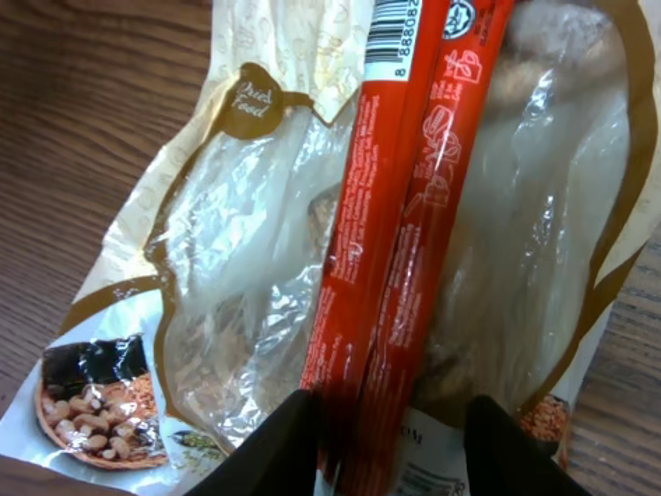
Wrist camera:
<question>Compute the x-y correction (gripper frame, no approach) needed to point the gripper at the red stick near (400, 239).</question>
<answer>Right: 0.001 m, up: 0.036 m.</answer>
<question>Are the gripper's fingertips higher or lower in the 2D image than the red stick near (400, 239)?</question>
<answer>Lower.</answer>
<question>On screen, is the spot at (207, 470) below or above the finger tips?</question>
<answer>Below.</answer>
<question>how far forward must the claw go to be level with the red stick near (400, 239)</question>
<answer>0.009 m.</answer>
